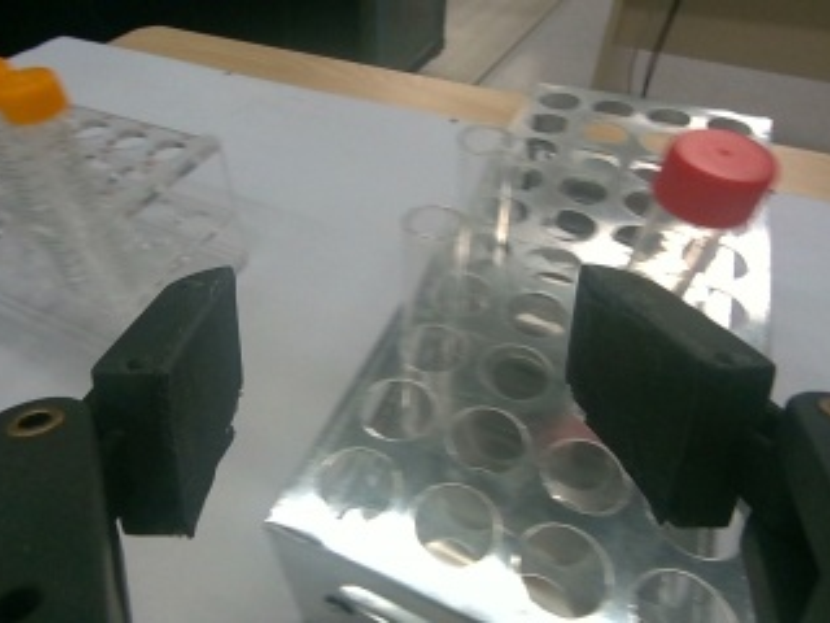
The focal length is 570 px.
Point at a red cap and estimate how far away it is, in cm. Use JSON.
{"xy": [719, 172], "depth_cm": 10.8}
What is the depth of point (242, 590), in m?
0.186
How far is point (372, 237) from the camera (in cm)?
31.3
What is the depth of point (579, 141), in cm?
23.6
